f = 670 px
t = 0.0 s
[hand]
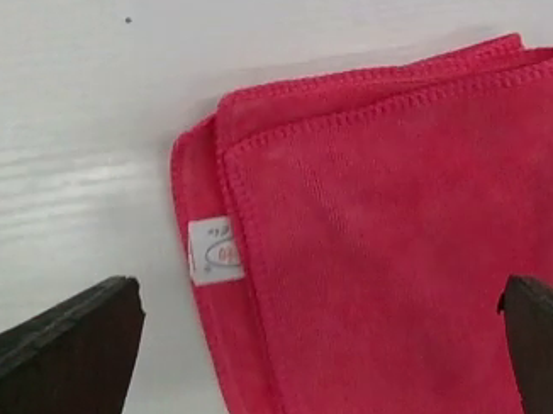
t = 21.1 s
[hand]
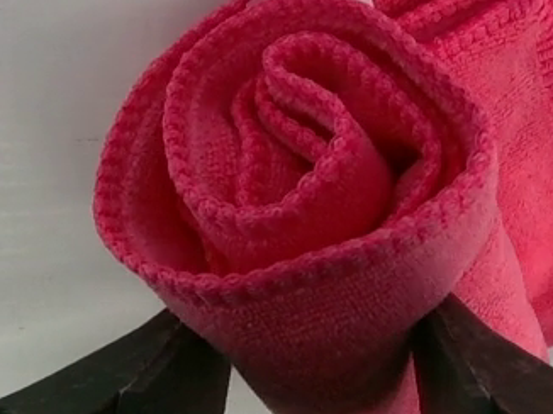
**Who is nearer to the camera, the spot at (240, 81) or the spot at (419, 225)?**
The spot at (419, 225) is closer to the camera.

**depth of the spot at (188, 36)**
0.126 m or so.

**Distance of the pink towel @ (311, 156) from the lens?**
It's roughly 0.107 m from the lens.

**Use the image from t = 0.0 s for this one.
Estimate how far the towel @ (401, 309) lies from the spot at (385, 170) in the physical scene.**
Best guess: 0.056 m.

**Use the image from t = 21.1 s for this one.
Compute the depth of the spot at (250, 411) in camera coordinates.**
Approximately 0.237 m.

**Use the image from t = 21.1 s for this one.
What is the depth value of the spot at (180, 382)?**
About 0.105 m.

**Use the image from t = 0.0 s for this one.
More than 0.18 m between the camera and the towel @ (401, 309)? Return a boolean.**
true

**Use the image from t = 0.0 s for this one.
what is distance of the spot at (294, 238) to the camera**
Approximately 0.259 m.

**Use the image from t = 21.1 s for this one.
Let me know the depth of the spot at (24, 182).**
Close to 0.151 m.

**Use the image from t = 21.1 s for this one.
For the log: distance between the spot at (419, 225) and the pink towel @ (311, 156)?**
Just about 0.023 m.

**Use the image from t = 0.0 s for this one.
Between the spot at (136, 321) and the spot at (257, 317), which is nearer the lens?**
That's the spot at (136, 321).

